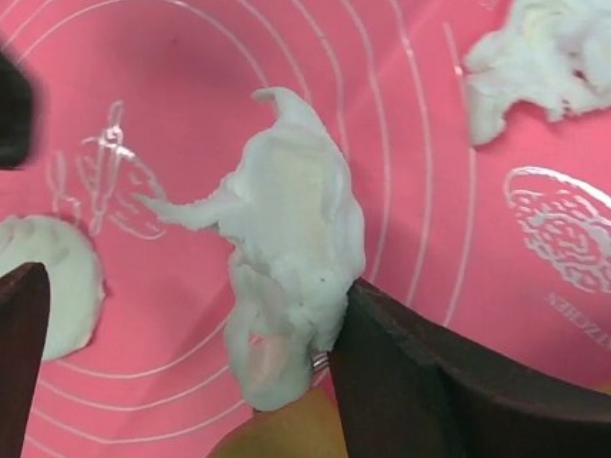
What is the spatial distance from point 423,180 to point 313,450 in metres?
0.084

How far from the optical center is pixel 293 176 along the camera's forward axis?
5.23 inches

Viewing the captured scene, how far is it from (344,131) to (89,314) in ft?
0.377

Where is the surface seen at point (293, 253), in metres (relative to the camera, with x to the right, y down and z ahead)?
(-0.003, 0.005, 0.128)

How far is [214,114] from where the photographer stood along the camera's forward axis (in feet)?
0.702

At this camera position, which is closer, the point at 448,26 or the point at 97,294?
the point at 448,26

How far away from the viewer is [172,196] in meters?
0.219

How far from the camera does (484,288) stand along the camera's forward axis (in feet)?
0.614

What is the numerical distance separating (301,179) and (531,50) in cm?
8.2

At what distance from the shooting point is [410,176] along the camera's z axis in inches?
7.62

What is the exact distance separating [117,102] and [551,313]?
6.31 inches

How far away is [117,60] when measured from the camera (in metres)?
0.227

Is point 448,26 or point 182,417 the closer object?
point 448,26

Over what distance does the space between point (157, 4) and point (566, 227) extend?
0.155 m

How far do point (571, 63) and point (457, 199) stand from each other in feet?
0.150

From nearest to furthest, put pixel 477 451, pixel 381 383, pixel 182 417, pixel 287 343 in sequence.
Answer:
pixel 477 451 < pixel 381 383 < pixel 287 343 < pixel 182 417

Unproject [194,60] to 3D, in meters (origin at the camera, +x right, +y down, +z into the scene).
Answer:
(-0.040, -0.060, 0.217)

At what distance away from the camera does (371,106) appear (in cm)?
19.7

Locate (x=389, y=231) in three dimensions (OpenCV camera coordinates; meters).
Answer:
(0.024, 0.001, 0.195)

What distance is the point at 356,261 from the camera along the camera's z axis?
0.136 meters

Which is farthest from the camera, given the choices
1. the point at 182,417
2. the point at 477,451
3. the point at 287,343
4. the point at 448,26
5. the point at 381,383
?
the point at 182,417

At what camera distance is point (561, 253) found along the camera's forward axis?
0.182 m
